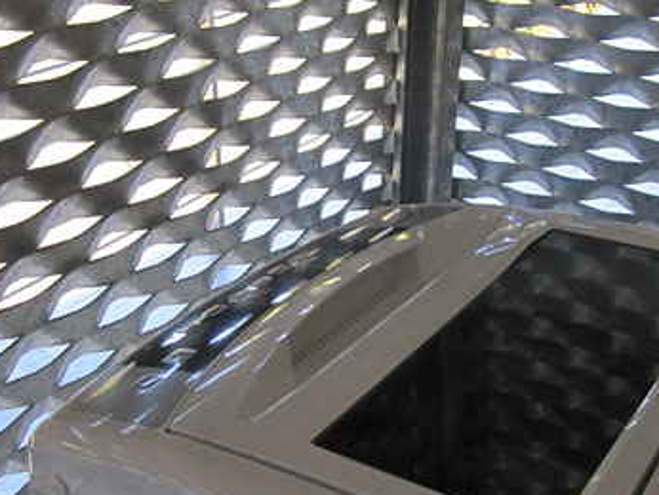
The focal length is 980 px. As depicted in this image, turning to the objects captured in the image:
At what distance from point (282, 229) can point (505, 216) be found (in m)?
0.65

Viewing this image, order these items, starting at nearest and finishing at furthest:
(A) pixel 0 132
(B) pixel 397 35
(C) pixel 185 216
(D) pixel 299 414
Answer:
(D) pixel 299 414
(A) pixel 0 132
(C) pixel 185 216
(B) pixel 397 35

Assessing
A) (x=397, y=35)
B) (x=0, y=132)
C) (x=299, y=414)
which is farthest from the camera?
(x=397, y=35)

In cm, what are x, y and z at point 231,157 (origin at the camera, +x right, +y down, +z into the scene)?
(-19, -18, 195)

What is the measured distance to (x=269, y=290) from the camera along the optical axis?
1.41 meters

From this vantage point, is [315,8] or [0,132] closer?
[0,132]

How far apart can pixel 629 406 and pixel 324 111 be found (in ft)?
3.90

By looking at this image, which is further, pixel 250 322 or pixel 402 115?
pixel 402 115

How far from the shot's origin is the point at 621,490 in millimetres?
987

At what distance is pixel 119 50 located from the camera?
63.8 inches

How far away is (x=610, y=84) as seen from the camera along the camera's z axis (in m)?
2.13

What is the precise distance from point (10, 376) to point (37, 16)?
0.58 meters

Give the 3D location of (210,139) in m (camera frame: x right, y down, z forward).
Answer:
(-0.23, -0.20, 1.87)

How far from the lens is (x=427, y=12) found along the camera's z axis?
231 cm

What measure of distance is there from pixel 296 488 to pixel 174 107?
938mm

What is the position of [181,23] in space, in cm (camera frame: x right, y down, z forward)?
(-26, -39, 173)

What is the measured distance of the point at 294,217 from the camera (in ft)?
7.11

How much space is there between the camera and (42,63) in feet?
4.94

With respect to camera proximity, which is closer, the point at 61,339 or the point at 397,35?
the point at 61,339

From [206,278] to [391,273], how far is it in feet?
1.95

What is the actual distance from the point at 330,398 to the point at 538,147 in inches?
51.2

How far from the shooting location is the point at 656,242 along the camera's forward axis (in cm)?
156

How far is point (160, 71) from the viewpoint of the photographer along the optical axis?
5.61 feet
